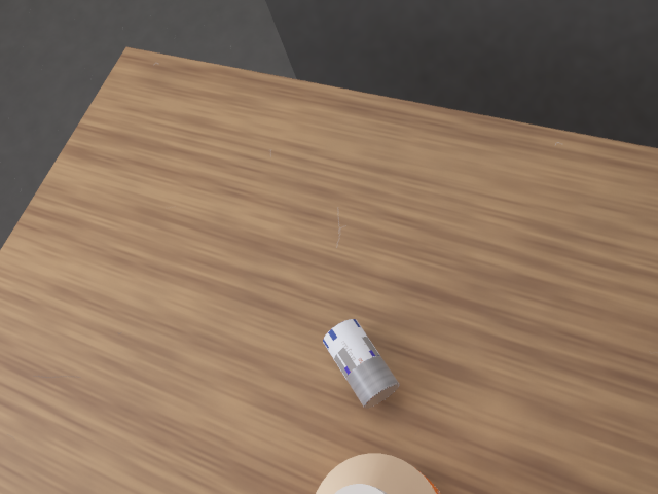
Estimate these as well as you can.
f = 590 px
- the battery near <360, 362> distance to camera: 357 mm.
- the surface at <285, 459>–the battery near <360, 362> distance: 79 mm.
- estimated depth of the surface at <285, 459>: 368 mm.
- 3D dist the surface at <96, 77> to the surface at <140, 390>: 1701 mm.
- range to the surface at <214, 240>: 445 mm.
- range the surface at <513, 438> to the surface at <593, 279>: 113 mm.
- nearer to lens (the surface at <140, 390> / the surface at <191, 157>): The surface at <140, 390>.
